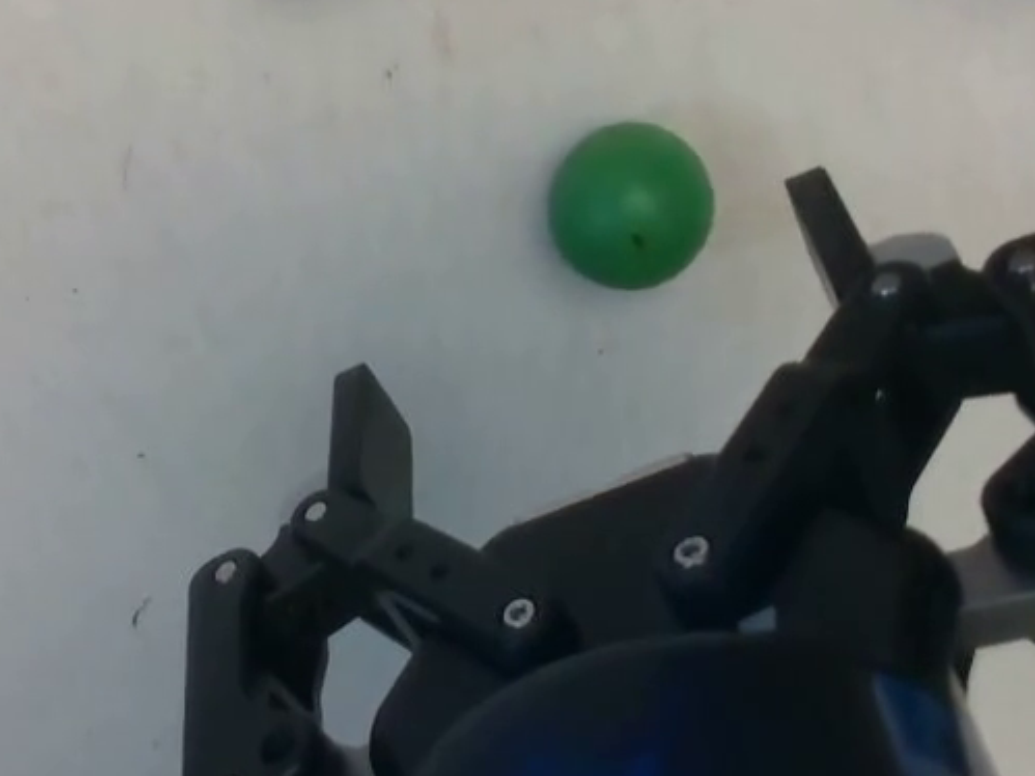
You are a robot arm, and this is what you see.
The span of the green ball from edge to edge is forty-three millimetres.
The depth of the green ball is three hundred twenty-three millimetres.
